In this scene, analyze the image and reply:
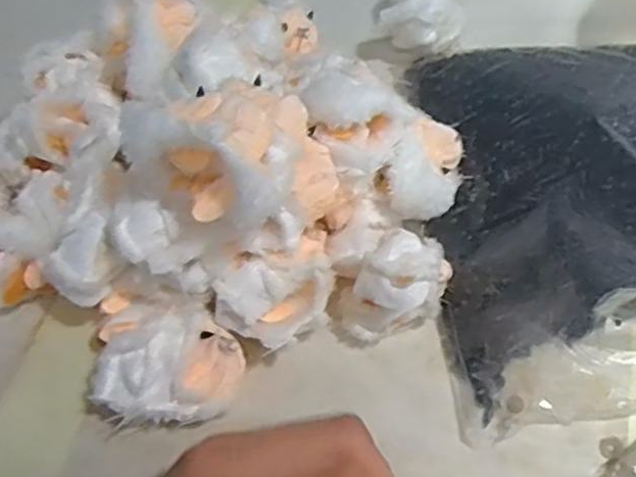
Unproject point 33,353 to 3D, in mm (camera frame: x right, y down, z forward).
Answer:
(-144, 59, 378)

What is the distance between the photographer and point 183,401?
0.331 metres

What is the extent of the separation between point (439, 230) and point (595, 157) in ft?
0.314

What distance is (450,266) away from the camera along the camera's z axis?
0.356 metres

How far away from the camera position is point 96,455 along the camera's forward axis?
35.1 cm

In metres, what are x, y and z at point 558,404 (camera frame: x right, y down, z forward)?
(0.122, 0.085, 0.336)

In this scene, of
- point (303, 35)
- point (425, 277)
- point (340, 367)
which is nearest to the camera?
point (425, 277)

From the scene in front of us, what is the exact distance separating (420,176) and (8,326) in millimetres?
229

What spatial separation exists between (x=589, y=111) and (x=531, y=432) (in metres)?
0.177

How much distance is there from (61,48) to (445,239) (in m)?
0.239

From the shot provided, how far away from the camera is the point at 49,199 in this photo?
0.370 meters

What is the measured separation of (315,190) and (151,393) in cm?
12.1

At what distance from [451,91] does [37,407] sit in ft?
0.915

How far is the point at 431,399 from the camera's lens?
1.139 feet

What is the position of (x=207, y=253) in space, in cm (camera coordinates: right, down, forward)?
(-5.2, 0.7, 33.7)

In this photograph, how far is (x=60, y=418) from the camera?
359mm

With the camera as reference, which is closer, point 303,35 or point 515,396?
point 515,396

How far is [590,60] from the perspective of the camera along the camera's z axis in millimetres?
398

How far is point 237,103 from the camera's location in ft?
0.954

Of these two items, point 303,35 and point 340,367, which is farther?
point 303,35

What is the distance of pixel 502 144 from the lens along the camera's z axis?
0.371 m

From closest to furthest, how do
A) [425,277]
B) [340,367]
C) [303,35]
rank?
[425,277], [340,367], [303,35]

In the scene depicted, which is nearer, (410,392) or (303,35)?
(410,392)
